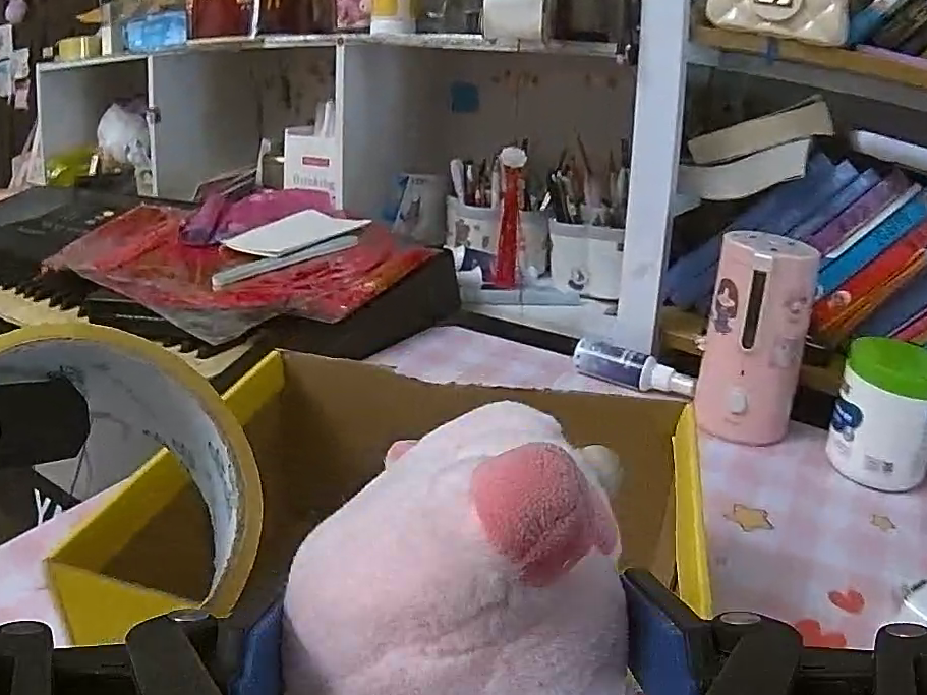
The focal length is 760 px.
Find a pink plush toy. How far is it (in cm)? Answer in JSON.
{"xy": [458, 622], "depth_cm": 10.3}
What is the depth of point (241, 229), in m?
0.879
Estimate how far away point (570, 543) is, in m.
0.108
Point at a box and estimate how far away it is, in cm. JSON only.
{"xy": [692, 510], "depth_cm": 31.5}
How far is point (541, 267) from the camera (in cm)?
97.1
